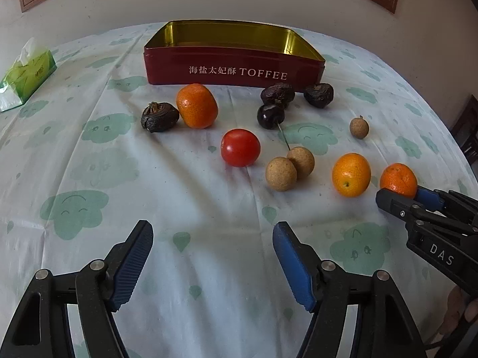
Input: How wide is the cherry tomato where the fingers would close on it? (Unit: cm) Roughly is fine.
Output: 3 cm, roughly.
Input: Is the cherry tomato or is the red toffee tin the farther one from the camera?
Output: Probably the red toffee tin.
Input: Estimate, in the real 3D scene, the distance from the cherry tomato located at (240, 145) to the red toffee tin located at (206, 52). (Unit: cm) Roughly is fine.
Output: Around 14 cm.
